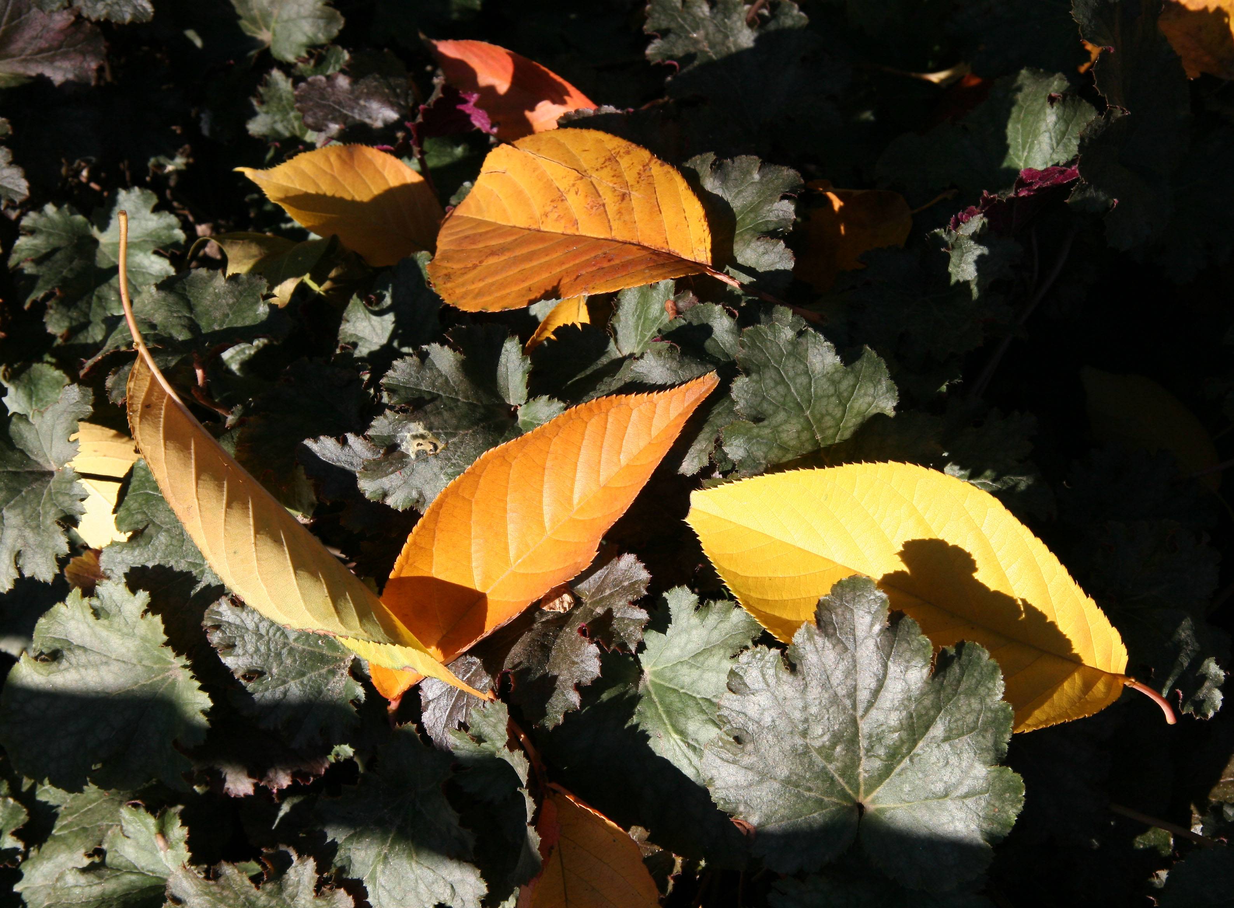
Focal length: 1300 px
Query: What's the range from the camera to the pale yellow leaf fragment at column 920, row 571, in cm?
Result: Around 26.8 cm.
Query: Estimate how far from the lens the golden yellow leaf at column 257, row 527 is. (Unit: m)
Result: Around 0.259 m.
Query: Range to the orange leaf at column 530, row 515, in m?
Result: Around 0.269 m.
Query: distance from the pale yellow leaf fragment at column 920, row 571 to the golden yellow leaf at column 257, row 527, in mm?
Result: Around 135 mm.
